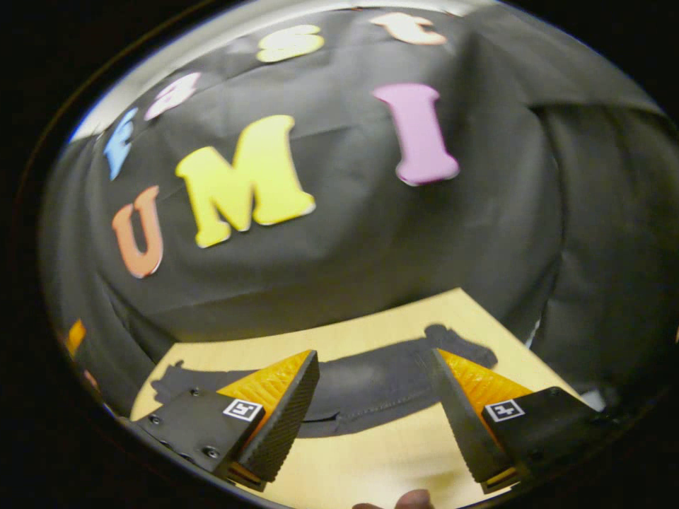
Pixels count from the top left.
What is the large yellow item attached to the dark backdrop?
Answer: It is a cut-out of the letter M.
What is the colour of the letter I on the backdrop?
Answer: Purple
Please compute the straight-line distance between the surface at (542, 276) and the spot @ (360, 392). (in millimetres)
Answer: I get 700 millimetres.
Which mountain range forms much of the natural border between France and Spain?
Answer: The Pyrenees
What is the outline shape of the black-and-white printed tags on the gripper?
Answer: Square
